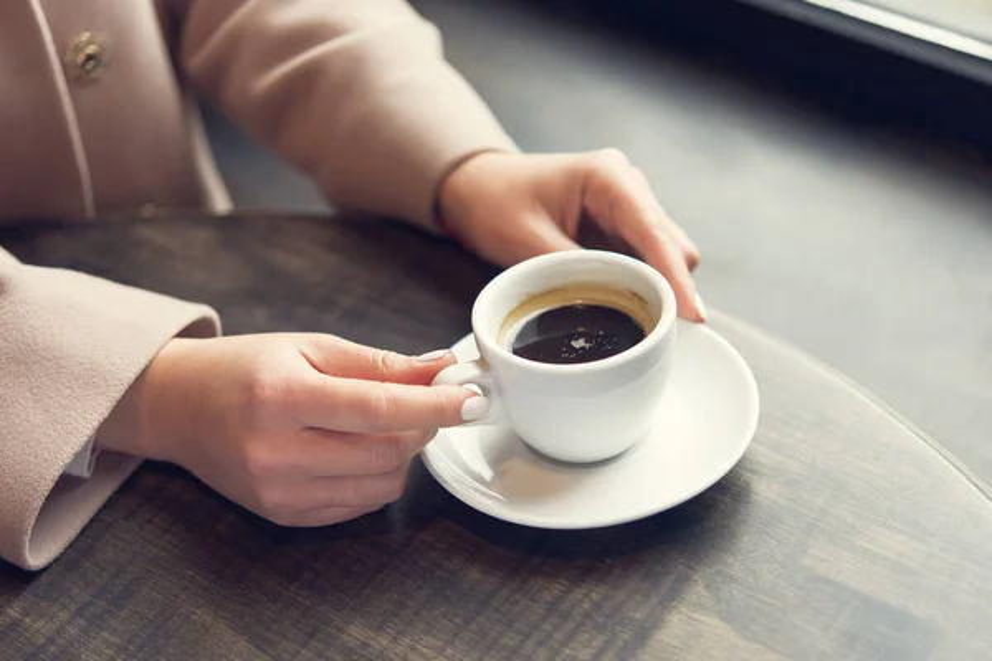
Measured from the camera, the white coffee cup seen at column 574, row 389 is 0.719 m away.
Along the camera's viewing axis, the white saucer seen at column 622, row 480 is 0.746 m out.
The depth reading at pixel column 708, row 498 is 0.745 m.
